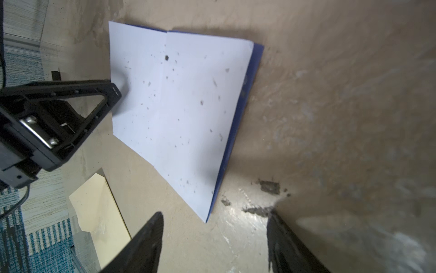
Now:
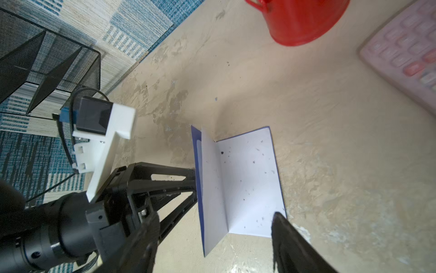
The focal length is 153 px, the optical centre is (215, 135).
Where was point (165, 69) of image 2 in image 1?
out of view
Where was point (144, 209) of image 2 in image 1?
moved
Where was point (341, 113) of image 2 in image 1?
out of view
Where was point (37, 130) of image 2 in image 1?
out of view
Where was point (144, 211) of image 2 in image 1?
moved
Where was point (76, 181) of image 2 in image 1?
hidden
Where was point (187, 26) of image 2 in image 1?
out of view
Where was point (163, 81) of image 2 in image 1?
out of view
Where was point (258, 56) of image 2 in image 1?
out of view
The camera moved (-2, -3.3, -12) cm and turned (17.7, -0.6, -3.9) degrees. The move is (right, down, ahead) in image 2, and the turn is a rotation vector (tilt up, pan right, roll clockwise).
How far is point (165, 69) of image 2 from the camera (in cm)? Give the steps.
In image 1: out of view, so can't triangulate
Estimated depth ≈ 39.3 cm
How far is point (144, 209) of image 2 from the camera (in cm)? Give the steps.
In image 1: it moved, so can't triangulate
Estimated depth ≈ 14.7 cm
